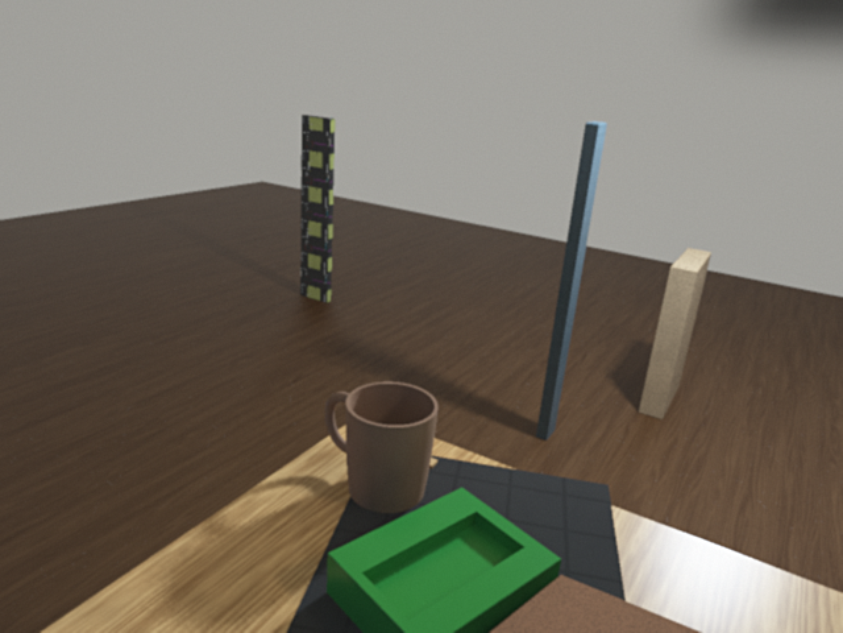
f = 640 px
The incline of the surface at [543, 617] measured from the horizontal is 15 degrees.
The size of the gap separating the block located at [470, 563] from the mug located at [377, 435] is 3.6 cm.
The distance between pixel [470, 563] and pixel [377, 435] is 12.7 cm.
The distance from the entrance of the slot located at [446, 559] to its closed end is 1.3 cm.
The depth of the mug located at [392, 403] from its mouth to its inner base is 8.8 cm.
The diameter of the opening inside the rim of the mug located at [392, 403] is 7.7 cm.
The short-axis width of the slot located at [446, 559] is 5.3 cm.
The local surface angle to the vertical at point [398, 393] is 1 degree.
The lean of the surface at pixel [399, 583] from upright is 90 degrees.
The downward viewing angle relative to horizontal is 21 degrees.
